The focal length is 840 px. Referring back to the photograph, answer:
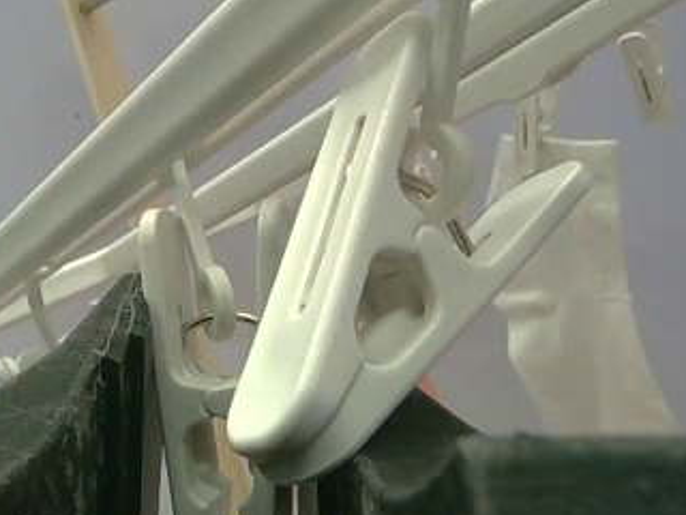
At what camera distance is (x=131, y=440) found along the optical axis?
0.109m

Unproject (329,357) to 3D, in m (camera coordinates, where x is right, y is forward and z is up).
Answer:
(-0.002, 0.085, -0.010)

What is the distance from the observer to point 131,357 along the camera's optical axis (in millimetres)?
109

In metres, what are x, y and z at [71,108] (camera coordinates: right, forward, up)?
(-0.211, 0.631, 0.116)

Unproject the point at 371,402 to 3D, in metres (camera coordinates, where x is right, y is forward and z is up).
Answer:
(0.003, 0.088, -0.015)

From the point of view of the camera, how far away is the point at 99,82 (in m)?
0.549

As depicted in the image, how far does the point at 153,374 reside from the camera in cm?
12.4

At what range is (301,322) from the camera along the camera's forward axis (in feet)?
0.291

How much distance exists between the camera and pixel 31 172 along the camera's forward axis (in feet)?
2.136

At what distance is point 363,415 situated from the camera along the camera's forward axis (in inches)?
3.40

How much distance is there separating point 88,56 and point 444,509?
1.802ft

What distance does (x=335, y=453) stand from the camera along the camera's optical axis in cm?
7.6

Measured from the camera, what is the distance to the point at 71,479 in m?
0.078
